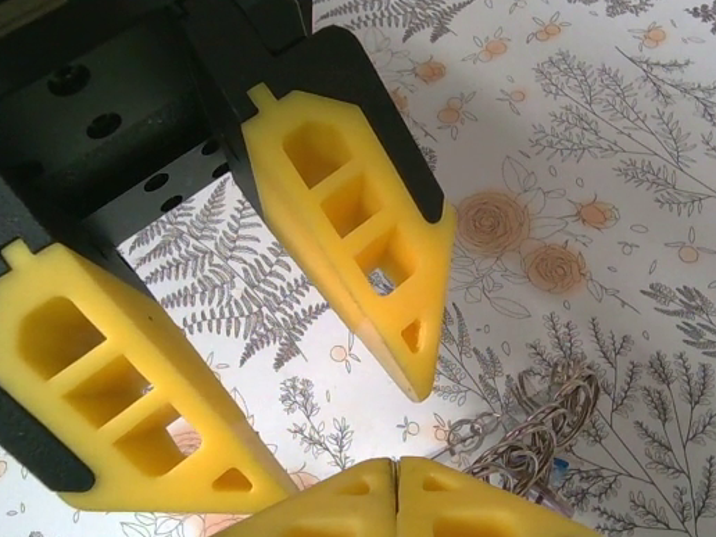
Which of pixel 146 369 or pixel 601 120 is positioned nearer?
pixel 146 369

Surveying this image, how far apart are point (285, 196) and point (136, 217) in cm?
5.6

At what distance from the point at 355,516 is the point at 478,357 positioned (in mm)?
194

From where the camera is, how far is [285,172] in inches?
3.77

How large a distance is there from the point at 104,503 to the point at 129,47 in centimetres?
7.6

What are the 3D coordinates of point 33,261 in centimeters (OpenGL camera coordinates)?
(-4.9, 0.1, -8.5)

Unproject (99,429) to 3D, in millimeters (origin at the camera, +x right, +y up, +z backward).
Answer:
(-41, -26, -88)

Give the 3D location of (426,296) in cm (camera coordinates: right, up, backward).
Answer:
(1.3, -0.5, -10.3)

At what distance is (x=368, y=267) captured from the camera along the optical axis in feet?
0.360

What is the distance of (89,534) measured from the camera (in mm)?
255

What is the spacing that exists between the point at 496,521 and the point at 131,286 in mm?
89

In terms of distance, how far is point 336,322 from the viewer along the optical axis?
278mm

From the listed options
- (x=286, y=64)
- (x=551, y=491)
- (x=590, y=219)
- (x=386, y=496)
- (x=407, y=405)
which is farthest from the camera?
(x=590, y=219)

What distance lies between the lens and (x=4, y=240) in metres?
0.085

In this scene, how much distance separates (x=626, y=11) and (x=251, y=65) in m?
0.329

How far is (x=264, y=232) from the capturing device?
0.311m

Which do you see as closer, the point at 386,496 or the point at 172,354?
the point at 386,496

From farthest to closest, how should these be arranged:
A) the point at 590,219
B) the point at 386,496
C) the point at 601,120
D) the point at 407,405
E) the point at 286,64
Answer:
the point at 601,120 → the point at 590,219 → the point at 407,405 → the point at 286,64 → the point at 386,496

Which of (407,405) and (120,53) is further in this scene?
(407,405)

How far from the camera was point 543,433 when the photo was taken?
9.21 inches

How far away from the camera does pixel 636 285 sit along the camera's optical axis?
0.255 m

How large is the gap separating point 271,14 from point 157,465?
0.263ft

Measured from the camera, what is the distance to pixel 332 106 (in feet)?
0.320
